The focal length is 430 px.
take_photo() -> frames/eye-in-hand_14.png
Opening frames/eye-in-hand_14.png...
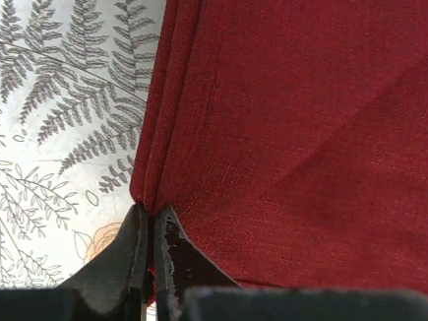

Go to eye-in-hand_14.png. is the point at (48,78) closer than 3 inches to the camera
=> No.
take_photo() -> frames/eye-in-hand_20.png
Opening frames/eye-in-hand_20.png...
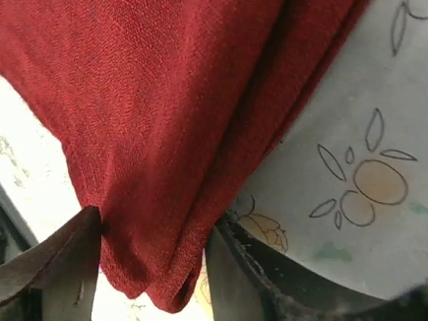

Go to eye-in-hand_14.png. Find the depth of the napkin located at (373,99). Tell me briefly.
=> Approximately 7.8 inches.
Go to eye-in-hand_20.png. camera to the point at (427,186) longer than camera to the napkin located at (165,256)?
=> No.
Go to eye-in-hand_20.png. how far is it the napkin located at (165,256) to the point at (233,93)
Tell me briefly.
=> 2.3 inches
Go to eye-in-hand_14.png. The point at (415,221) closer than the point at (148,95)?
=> No.
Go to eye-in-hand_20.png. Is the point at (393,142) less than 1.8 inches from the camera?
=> No.
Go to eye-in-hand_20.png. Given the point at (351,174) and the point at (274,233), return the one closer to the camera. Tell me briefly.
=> The point at (351,174), by the look of it.
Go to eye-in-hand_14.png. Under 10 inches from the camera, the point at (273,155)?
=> Yes.
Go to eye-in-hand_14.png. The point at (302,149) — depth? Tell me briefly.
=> I'd say 7.8 inches.
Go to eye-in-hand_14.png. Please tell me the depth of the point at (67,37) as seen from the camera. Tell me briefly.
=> 7.4 inches from the camera.
